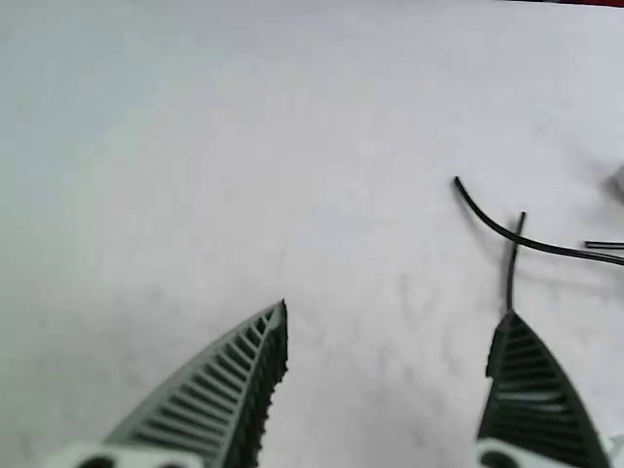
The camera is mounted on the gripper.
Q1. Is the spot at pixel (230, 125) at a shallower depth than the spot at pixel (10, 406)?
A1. no

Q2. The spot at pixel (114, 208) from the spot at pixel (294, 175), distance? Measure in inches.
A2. 4.3 inches

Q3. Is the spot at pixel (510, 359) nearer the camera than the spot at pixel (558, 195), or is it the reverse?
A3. the spot at pixel (510, 359)

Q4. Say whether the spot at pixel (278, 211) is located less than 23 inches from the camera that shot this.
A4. yes

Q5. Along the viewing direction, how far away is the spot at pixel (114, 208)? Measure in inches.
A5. 10.3 inches

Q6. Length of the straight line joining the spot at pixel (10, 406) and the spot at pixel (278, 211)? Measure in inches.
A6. 6.5 inches

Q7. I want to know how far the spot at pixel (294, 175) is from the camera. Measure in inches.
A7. 11.1 inches

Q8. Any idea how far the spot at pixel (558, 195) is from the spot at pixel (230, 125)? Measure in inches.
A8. 8.6 inches

